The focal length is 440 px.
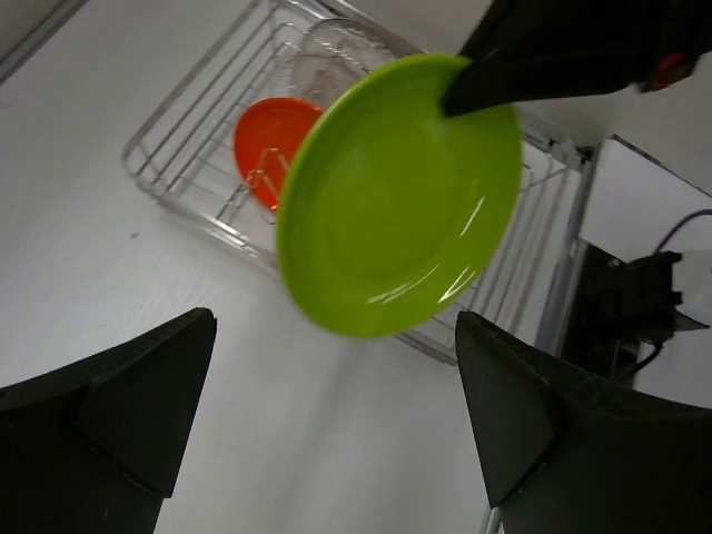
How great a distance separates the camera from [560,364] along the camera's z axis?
95 mm

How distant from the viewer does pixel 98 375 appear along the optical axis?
0.289ft

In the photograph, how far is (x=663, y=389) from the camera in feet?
1.872

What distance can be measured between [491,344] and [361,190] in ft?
0.423

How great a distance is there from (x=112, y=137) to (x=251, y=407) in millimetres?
343

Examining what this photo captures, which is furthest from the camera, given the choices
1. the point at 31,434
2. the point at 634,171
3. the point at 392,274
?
the point at 634,171

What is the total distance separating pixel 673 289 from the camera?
1.435ft

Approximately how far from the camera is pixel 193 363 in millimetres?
134

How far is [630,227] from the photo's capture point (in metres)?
0.639

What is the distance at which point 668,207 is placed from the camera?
2.194 ft

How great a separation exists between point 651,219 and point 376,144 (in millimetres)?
628

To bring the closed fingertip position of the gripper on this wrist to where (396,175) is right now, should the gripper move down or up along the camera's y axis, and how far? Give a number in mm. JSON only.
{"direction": "up", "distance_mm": 67}

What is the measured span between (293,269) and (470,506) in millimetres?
403

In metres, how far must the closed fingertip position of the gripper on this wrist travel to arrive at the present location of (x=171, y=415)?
0.057

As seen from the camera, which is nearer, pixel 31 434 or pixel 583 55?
pixel 31 434

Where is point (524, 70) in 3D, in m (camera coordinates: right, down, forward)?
(0.077, -0.087, 0.189)

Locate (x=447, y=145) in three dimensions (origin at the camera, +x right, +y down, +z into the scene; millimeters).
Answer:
(52, -66, 228)

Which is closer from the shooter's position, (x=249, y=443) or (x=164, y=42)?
(x=249, y=443)

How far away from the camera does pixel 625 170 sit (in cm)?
67.0

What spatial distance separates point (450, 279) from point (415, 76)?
12.3 cm

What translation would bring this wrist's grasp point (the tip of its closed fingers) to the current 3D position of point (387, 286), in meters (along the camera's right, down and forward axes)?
(0.029, -0.008, 0.106)

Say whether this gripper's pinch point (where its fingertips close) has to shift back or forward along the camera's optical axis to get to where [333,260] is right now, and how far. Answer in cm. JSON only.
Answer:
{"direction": "forward", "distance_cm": 8.1}

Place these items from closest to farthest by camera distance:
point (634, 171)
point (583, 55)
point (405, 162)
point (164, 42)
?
point (583, 55)
point (405, 162)
point (164, 42)
point (634, 171)

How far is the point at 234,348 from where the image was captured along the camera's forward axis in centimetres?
46.1

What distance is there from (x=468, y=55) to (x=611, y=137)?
0.623m

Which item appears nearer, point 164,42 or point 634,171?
point 164,42

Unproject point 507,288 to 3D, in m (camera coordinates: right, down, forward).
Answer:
(0.206, 0.022, 0.561)
